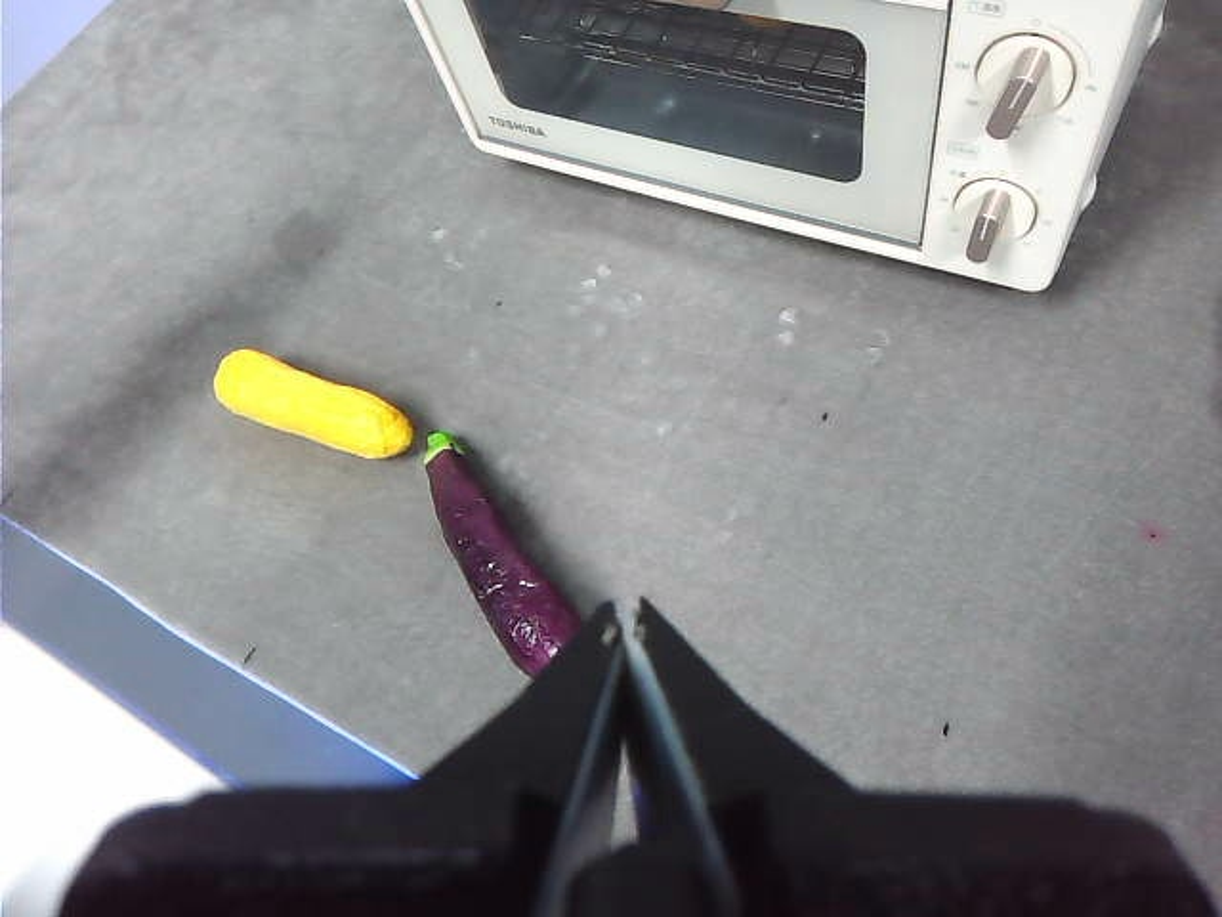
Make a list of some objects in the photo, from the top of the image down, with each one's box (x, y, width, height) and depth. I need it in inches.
white toaster oven: [407, 0, 756, 290]; 14.7 in
yellow corn: [214, 350, 198, 108]; 19.8 in
purple eggplant: [424, 432, 156, 244]; 15.8 in

